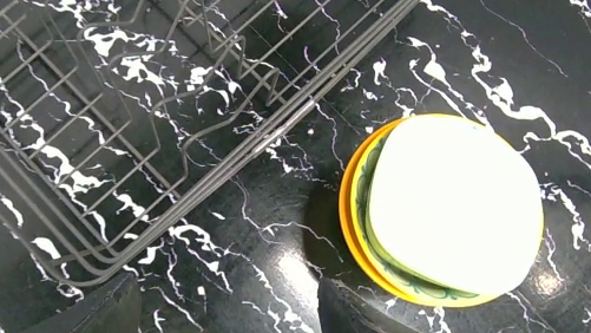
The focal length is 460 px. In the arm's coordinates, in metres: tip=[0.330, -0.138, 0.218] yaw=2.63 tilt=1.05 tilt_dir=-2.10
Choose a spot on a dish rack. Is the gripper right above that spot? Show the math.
Dish rack: at (73, 73)
Where the gripper would land: (224, 303)
Error right in the image ~ -0.127 m
Error up in the image ~ 0.183 m
Image right, in the arm's axes = (cos(yaw), sin(yaw)) = (cos(2.63), sin(2.63)) = (-0.872, 0.490)
Image up, in the arm's axes = (-sin(yaw), cos(yaw)) = (-0.490, -0.872)
Move = error right * image right + error up * image up = -0.127 * (-0.872, 0.490) + 0.183 * (-0.490, -0.872) = (0.021, -0.222) m
Target = tip + move = (0.330, -0.138) + (0.021, -0.222) = (0.351, -0.360) m
Length of the move = sqrt(0.021**2 + (-0.222)**2) = 0.223 m
Lined up (within 0.02 m)? 0.223 >= 0.02, so no
